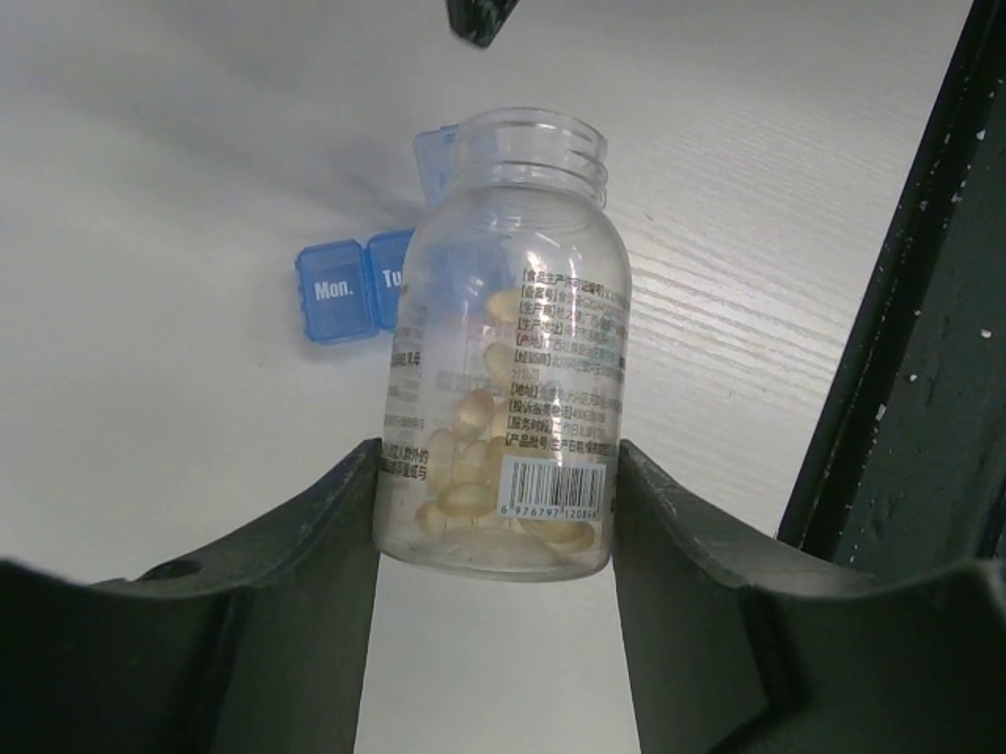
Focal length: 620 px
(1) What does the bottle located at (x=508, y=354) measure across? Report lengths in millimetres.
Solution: around 48 mm
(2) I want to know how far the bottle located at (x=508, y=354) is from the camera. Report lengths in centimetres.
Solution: around 11.6 cm
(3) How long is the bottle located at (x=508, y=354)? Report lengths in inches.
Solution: around 3.7 in
